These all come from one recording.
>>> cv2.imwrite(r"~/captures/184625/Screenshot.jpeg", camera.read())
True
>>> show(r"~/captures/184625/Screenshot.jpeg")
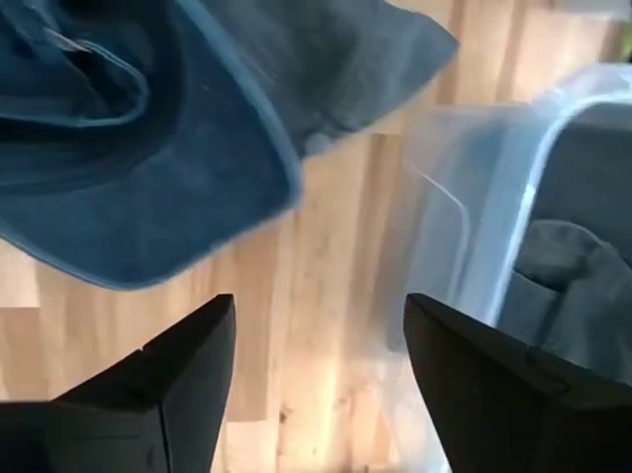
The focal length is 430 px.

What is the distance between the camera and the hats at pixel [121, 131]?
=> 218 mm
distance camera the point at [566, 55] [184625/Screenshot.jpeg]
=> 302 mm
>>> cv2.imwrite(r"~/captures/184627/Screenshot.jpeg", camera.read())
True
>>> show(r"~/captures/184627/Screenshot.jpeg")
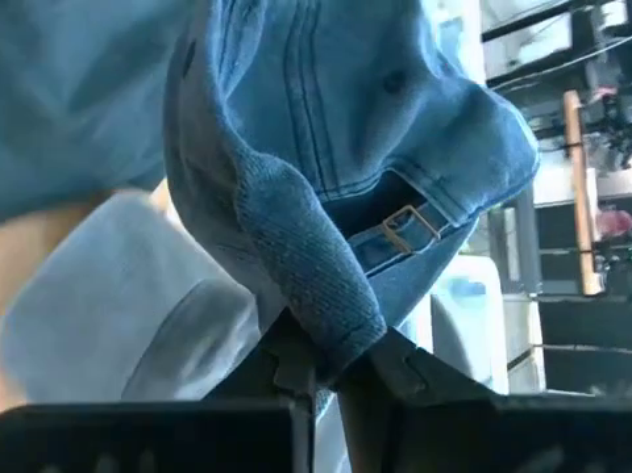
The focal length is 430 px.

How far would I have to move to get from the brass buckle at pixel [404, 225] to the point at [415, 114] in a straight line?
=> 39 mm
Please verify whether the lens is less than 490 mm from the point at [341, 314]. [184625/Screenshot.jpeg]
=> yes
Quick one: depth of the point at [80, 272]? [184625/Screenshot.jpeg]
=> 236 mm
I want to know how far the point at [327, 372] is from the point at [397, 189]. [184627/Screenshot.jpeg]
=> 87 mm
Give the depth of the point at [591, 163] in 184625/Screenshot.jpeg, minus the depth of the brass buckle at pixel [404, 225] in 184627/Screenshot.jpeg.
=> 129 mm
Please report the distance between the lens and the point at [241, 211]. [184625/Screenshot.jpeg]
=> 241 mm
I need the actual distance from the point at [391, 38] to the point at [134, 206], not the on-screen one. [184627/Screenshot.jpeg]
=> 194 mm
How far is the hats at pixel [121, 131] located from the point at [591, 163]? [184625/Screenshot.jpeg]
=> 281 mm
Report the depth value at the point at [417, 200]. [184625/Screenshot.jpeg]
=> 316 mm
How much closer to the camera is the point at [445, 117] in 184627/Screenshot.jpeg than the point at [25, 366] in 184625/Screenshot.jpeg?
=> 142 mm
